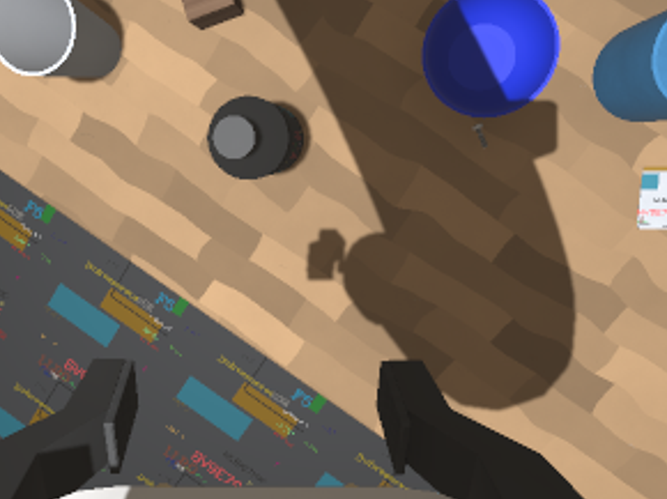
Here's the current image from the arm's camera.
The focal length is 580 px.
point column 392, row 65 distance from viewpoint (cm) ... 53.8
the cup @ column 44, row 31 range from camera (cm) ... 50.1
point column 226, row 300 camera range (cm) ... 58.6
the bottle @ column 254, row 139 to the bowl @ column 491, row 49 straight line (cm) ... 24.8
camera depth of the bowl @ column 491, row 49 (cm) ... 52.8
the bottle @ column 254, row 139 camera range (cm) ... 40.1
